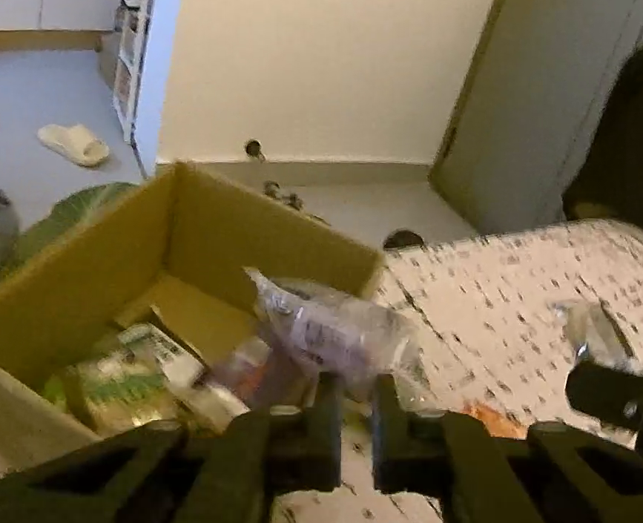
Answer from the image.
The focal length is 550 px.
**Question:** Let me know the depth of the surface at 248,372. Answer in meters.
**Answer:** ~0.284m

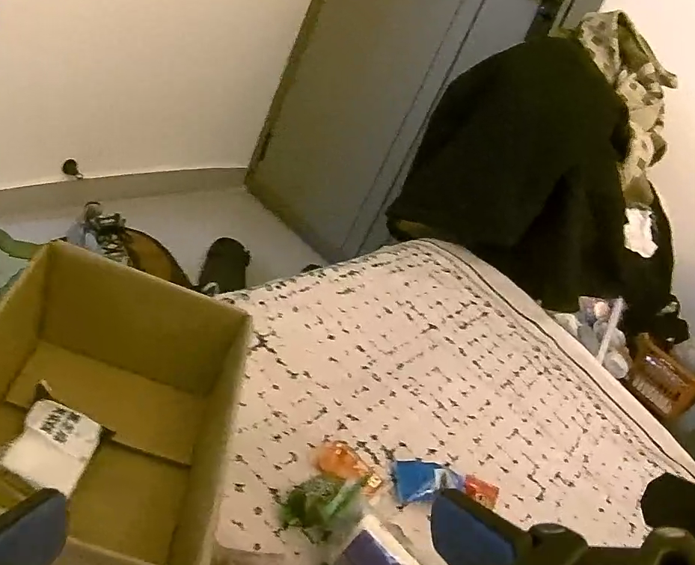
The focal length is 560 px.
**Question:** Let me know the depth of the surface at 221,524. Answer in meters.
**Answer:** ~0.332m

